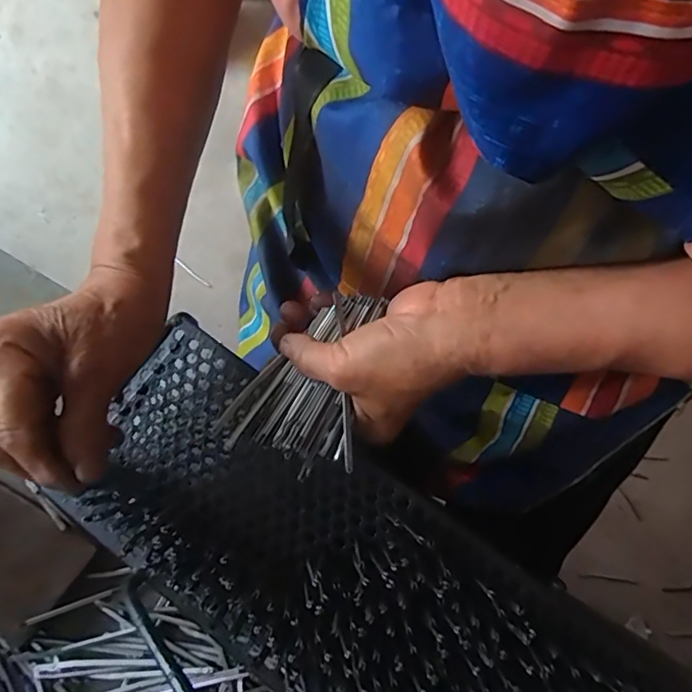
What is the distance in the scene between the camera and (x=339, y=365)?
28.8 cm

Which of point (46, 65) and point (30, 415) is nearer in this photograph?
point (30, 415)

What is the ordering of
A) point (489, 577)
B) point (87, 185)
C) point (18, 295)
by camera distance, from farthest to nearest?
1. point (87, 185)
2. point (18, 295)
3. point (489, 577)

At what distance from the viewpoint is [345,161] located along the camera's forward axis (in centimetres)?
31.0

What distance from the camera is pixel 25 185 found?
105.6 cm

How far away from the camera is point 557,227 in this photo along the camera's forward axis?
0.864ft

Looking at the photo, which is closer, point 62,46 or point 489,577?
point 489,577

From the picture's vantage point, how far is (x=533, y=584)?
33.0 cm

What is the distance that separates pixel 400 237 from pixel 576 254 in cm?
9.5

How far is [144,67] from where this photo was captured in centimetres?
29.7

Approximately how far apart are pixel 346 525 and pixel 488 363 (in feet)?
0.495

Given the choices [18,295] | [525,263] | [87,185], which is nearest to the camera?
[525,263]

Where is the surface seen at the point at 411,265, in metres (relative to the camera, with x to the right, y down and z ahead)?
(0.039, -0.048, 0.325)

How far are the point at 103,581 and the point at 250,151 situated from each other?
355 millimetres

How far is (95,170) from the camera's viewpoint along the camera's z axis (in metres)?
1.044

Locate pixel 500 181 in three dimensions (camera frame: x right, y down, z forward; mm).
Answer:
(73, -78, 257)

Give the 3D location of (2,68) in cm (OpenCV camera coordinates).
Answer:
(-70.5, -56.9, 111.2)

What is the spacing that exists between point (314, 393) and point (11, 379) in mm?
150

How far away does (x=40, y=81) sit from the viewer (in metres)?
1.089

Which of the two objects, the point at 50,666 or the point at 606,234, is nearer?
the point at 606,234

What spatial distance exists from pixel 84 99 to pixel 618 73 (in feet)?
3.820

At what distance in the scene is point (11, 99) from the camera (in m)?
1.089

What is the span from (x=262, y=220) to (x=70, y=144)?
82.3 cm
